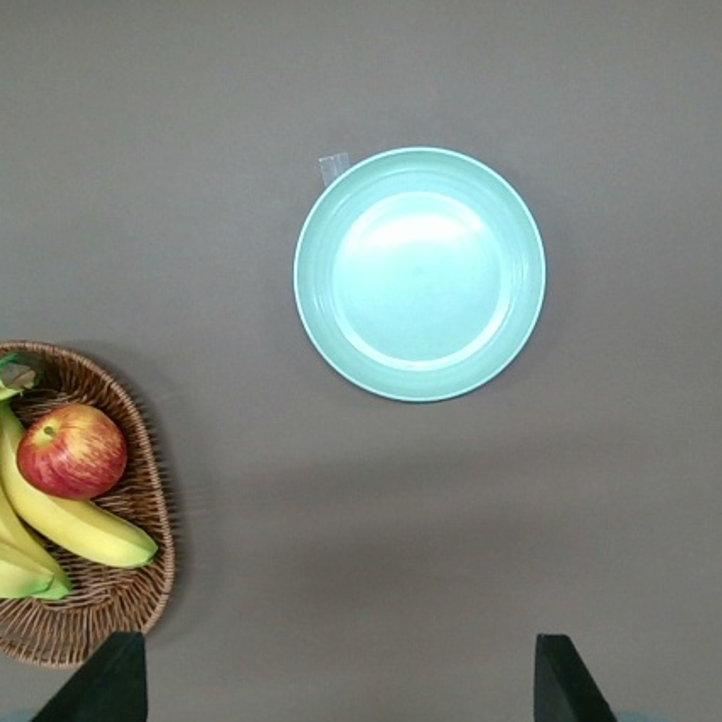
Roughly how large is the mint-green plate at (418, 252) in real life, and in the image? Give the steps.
Real size ≈ 19.7 cm
Edges: (419, 148), (419, 400)
Apparent size = 400 − 148 = 252 px
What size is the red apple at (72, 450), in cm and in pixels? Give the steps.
Real size ≈ 7.7 cm
Edges: (27, 428), (121, 475)
Apparent size = √((121 − 27)² + (475 − 428)²) = 105 px
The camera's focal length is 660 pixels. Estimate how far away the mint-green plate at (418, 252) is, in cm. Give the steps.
Depth = focal length × real size / apparent size = 660 × 19.7 / 252 = 51.6 cm
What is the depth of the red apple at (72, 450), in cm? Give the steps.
Depth = focal length × real size / apparent size = 660 × 7.7 / 105 = 48.4 cm
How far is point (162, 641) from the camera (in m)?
0.584
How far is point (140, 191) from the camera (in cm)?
53.3
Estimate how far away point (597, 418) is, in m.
0.552
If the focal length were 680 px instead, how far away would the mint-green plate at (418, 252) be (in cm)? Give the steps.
Depth = focal length × real size / apparent size = 680 × 19.7 / 252 = 53.2 cm
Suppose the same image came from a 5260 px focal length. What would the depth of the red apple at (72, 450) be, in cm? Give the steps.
Depth = focal length × real size / apparent size = 5260 × 7.7 / 105 = 385.7 cm
